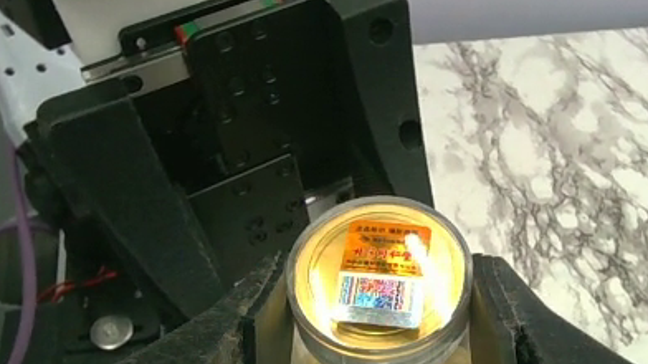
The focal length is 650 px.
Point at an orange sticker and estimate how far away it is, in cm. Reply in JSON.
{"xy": [381, 249], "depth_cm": 14.0}
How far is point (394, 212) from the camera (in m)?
0.146
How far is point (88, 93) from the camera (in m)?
0.157
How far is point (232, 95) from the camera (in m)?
0.185
